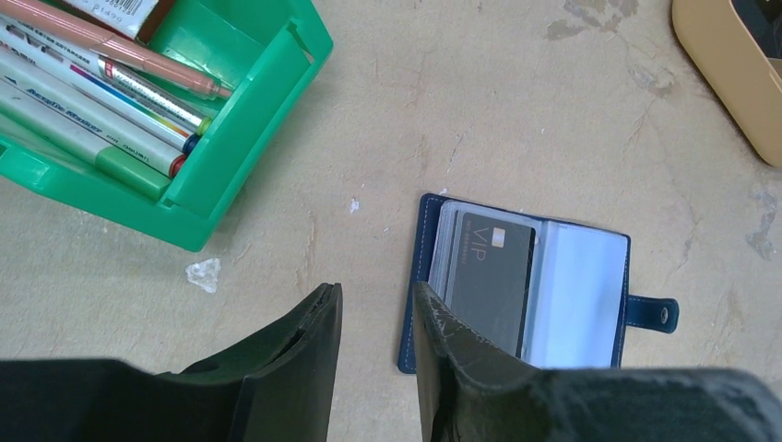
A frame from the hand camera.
With x right, y down, z forward as the camera axes, give the position of the credit card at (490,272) relative to the gripper's fingertips in millimetres.
Answer: (62, 3, 84)
